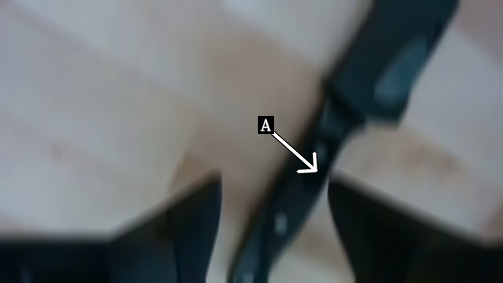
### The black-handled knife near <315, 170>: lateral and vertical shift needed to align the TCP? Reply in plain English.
For a straight-on approach to the black-handled knife near <315, 170>, shift the end effector 0.7 inches right and 0.1 inches up.

